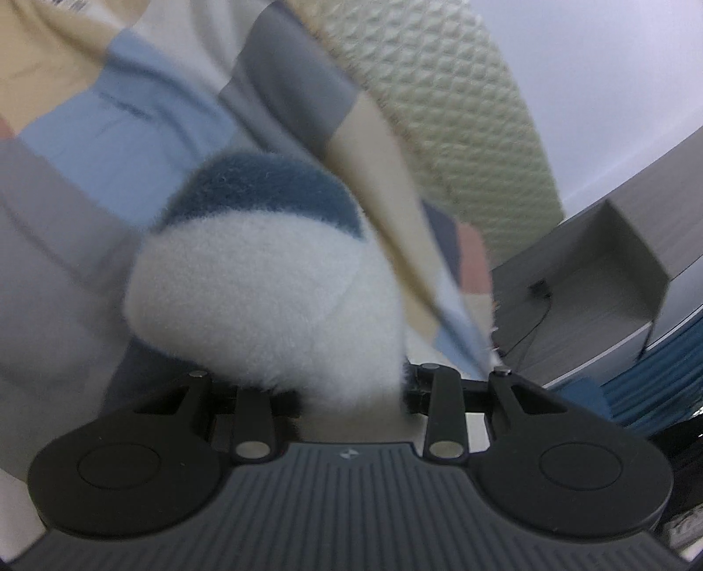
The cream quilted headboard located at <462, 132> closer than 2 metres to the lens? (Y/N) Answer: Y
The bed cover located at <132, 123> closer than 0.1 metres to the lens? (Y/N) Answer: N
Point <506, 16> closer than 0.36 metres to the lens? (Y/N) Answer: N
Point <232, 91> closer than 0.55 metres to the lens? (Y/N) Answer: Y
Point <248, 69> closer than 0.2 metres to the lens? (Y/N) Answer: N
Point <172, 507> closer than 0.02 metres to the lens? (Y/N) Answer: N
